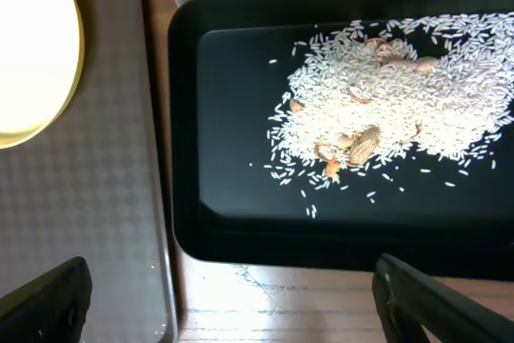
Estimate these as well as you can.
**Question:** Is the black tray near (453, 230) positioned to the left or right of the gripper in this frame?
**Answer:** right

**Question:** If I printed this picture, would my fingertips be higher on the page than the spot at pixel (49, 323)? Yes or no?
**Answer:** yes

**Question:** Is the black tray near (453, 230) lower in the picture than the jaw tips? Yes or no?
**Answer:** no

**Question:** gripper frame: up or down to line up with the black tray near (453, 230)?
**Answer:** down

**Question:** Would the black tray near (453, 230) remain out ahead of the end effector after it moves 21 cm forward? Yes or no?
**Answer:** no

